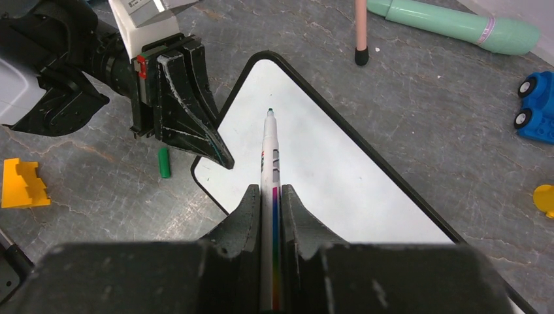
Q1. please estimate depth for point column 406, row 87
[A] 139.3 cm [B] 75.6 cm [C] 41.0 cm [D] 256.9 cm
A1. [C] 41.0 cm

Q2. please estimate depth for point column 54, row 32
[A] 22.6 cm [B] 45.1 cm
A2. [A] 22.6 cm

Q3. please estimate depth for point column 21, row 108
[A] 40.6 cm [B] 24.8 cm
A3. [B] 24.8 cm

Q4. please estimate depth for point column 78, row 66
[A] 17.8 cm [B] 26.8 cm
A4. [B] 26.8 cm

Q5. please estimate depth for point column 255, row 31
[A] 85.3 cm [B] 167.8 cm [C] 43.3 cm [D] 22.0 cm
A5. [C] 43.3 cm

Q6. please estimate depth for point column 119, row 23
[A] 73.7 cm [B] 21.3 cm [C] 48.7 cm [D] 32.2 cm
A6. [B] 21.3 cm

